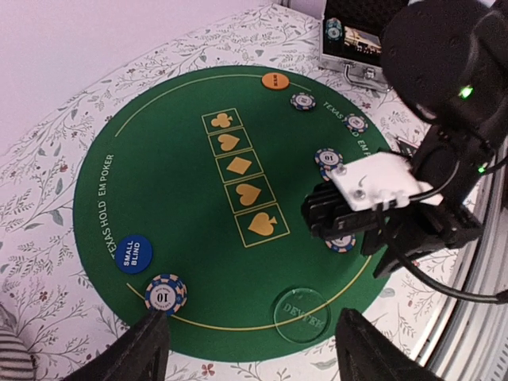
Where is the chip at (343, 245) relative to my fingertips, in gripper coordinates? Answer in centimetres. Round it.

11 cm right, 10 cm down, 18 cm forward

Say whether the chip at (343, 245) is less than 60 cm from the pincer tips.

yes

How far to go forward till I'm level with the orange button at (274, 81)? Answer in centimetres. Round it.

approx. 43 cm

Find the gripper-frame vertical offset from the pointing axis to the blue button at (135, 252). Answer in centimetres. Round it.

11 cm down

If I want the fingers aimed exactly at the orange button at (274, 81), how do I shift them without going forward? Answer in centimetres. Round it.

4 cm right, 6 cm up

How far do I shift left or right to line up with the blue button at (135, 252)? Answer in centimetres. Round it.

14 cm left

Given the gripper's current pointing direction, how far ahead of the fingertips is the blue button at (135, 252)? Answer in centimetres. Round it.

approx. 17 cm

